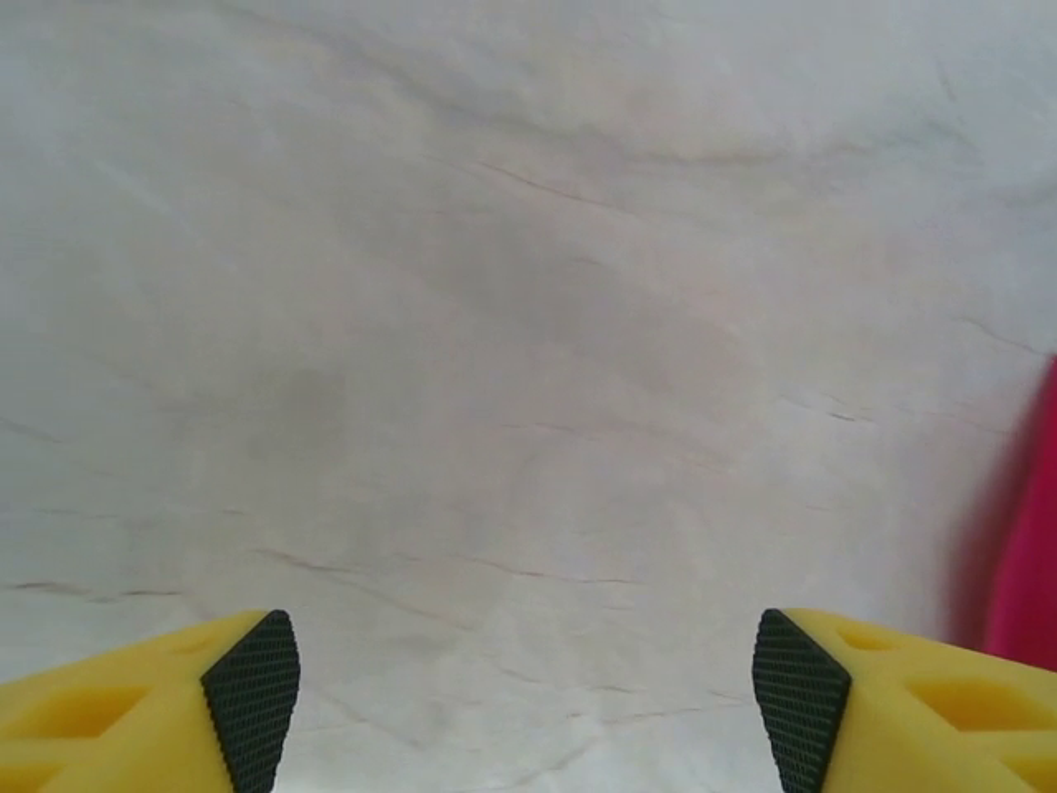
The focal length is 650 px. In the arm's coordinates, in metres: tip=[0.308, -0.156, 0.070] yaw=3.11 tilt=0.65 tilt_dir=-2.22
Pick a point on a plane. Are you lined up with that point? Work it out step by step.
Plane: pixel (1028, 562)
Going straight down, the gripper lands at: (424, 574)
Offset right in the image ≈ 0.190 m
Offset up in the image ≈ -0.011 m
Image right, in the arm's axes = (cos(yaw), sin(yaw)) = (cos(3.11), sin(3.11)) = (-1.000, 0.032)
Image up, in the arm's axes = (-sin(yaw), cos(yaw)) = (-0.032, -1.000)
Move = offset right × image right + offset up × image up = 0.190 × (-1.000, 0.032) + (-0.011) × (-0.032, -1.000) = (-0.190, 0.017) m
Goal = tip + move = (0.308, -0.156) + (-0.190, 0.017) = (0.118, -0.139) m
Length of the move = √((-0.190)² + 0.017²) = 0.191 m
Lined up (within 0.02 m)? 0.191 ≥ 0.02, so no
